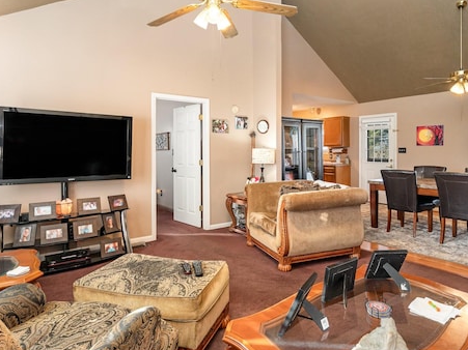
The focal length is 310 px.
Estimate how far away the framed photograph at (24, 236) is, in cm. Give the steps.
Endpoints: (24, 223), (24, 246)
Physical size ≈ 22.4 cm
Apparent size = 246 - 223 = 23 px
Distance = focal length * physical size / apparent size = 310 * 22.4 / 23 = 301.9 cm
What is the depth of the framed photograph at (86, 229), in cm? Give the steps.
Endpoints: (71, 229), (102, 225)
Physical size ≈ 33.1 cm
Apparent size = sqrt((102 - 71)^2 + (229 - 225)^2) = 31 px
Distance = focal length * physical size / apparent size = 310 * 33.1 / 31 = 331.0 cm
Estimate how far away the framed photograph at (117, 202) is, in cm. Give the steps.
Endpoints: (108, 202), (127, 202)
Physical size ≈ 22.7 cm
Apparent size = 127 - 108 = 19 px
Distance = focal length * physical size / apparent size = 310 * 22.7 / 19 = 370.4 cm
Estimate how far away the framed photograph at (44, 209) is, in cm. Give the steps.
Endpoints: (28, 212), (56, 210)
Physical size ≈ 27.6 cm
Apparent size = sqrt((56 - 28)^2 + (212 - 210)^2) = 28 px
Distance = focal length * physical size / apparent size = 310 * 27.6 / 28 = 305.6 cm
